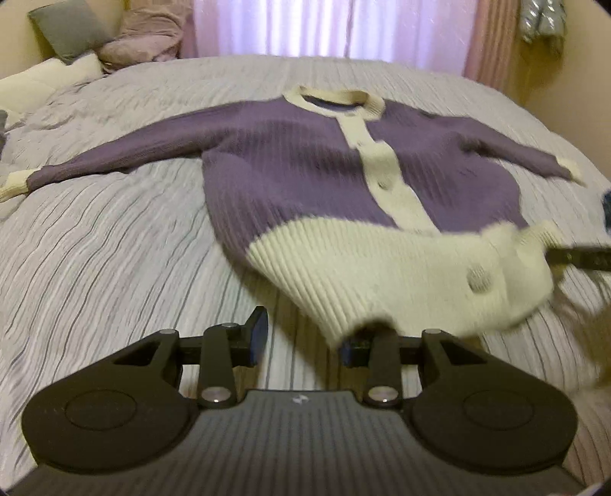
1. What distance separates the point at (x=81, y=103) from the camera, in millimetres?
536 millimetres
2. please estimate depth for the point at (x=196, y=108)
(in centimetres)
47.8 centimetres
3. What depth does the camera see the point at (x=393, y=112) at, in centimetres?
47.3 centimetres
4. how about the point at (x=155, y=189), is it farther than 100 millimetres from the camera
yes
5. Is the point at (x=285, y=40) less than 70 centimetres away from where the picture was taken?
no
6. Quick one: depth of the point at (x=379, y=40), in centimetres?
120.5 centimetres
